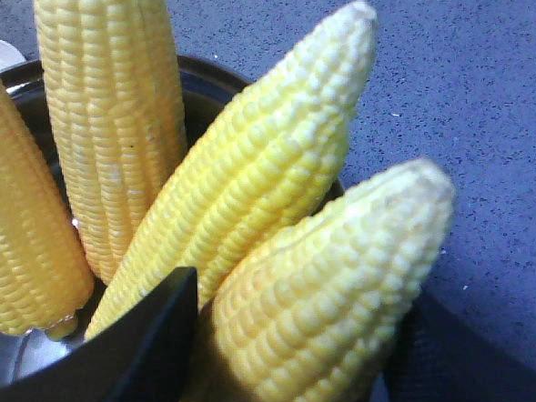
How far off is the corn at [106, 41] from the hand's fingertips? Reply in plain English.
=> Measured from the fingertips, the corn at [106, 41] is 9.4 centimetres away.
